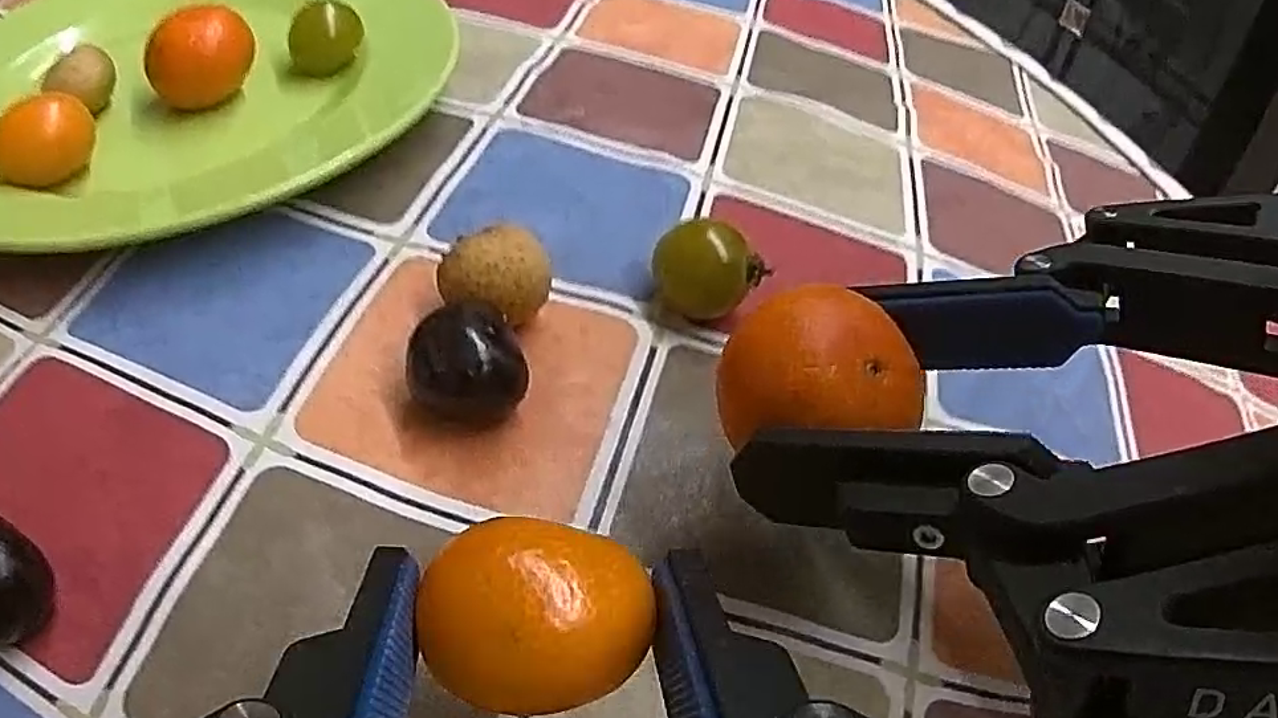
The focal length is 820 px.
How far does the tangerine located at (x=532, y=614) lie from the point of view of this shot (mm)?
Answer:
108 mm
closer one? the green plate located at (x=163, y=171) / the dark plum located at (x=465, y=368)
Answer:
The dark plum
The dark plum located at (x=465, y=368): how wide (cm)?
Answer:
2.7 cm
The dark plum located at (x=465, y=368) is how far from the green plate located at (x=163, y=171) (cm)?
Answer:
13.7 cm
